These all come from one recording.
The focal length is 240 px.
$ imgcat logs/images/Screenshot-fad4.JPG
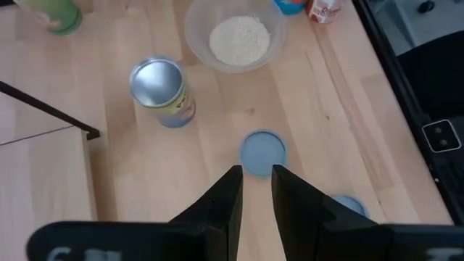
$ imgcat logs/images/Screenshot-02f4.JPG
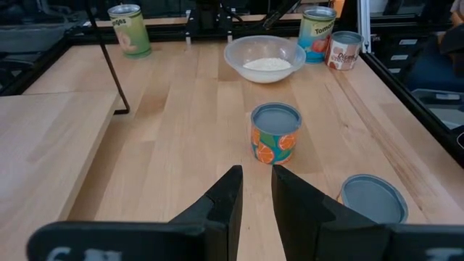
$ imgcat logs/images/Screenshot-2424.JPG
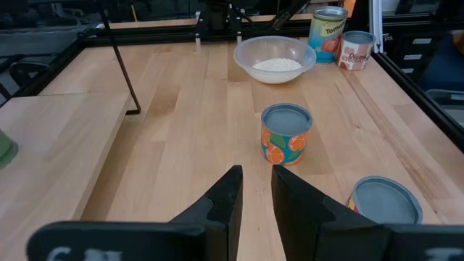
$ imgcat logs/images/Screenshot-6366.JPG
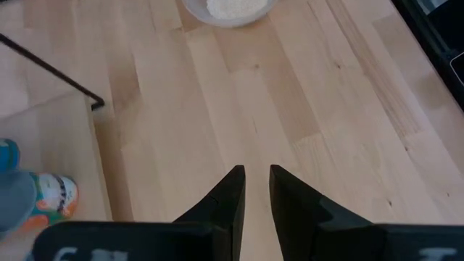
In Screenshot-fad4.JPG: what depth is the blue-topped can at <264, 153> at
0.309 m
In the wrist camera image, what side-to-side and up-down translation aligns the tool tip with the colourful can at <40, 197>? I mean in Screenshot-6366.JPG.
0.208 m to the left / 0.087 m down
